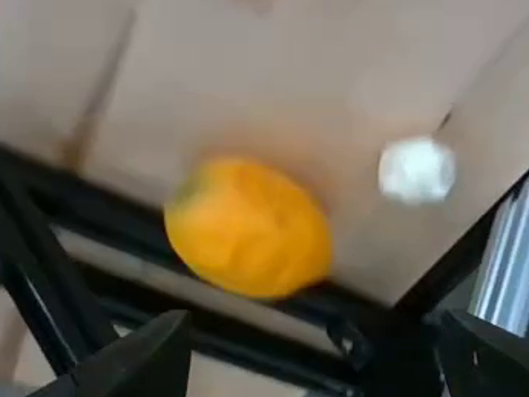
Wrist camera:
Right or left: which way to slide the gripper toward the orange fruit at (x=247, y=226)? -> left
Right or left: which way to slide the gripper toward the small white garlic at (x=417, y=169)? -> right
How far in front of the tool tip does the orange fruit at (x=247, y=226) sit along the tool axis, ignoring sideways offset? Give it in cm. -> 9.3 centimeters
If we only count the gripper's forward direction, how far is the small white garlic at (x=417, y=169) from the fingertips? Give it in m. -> 0.117 meters
